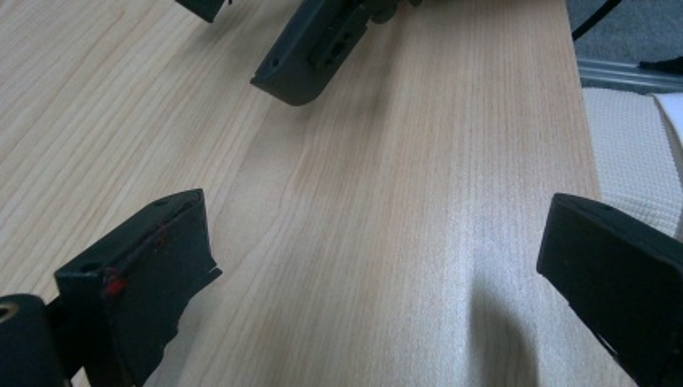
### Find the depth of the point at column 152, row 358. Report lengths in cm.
6.7 centimeters

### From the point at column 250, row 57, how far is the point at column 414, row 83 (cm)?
8.6 centimeters

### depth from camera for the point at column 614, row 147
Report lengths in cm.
15.7 centimeters

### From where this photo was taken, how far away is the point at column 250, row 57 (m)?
0.183 meters

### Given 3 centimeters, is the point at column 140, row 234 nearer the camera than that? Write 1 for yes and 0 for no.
0

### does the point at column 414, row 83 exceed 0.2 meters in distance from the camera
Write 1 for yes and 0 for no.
0

